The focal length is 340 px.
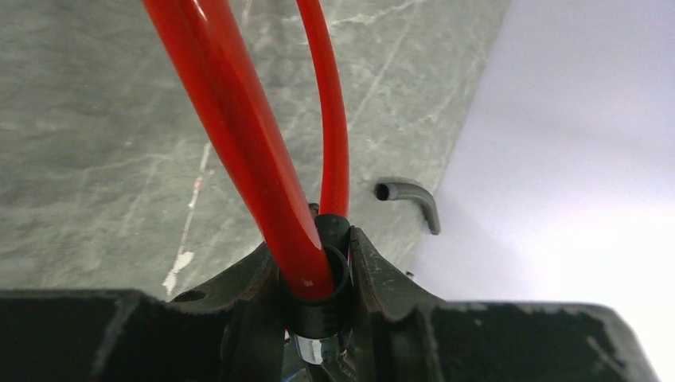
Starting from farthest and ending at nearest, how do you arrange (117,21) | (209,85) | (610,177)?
1. (610,177)
2. (117,21)
3. (209,85)

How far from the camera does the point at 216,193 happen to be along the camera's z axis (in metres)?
0.241

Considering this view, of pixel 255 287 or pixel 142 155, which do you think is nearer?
pixel 255 287

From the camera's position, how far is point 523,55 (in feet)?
2.343

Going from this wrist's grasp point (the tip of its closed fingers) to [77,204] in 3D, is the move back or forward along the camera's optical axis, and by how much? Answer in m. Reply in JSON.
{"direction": "forward", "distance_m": 0.021}

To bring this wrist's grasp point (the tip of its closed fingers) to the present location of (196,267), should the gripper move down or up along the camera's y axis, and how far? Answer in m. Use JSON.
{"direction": "down", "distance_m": 0.037}

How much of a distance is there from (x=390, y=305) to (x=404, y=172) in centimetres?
47.4

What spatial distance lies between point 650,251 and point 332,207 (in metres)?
0.719

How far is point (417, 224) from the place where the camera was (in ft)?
2.302

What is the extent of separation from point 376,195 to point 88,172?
34.2 centimetres

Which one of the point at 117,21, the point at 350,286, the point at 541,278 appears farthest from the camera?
the point at 541,278

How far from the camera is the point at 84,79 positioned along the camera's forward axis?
15.4 centimetres

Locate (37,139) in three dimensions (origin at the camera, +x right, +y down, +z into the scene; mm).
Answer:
(-130, -23, 148)

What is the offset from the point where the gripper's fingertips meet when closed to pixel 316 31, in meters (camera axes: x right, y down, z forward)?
(-0.005, -0.105, 0.037)

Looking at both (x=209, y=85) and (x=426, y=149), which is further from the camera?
(x=426, y=149)

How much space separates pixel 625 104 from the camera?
2.049 ft

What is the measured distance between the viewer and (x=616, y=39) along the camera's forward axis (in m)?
0.636

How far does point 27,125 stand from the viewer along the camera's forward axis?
14.4 centimetres

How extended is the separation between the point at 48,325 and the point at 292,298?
7.5 centimetres

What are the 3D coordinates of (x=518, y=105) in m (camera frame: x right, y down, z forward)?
(0.381, -0.184, 0.714)

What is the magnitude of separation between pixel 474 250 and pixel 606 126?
1.118 feet

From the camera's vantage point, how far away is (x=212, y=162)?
0.753 ft

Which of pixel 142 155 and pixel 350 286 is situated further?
pixel 142 155

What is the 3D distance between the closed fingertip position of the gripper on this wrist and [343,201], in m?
0.017

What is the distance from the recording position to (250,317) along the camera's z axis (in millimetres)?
69

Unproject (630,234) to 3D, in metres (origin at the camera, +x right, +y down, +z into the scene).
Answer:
(0.530, 0.074, 0.612)
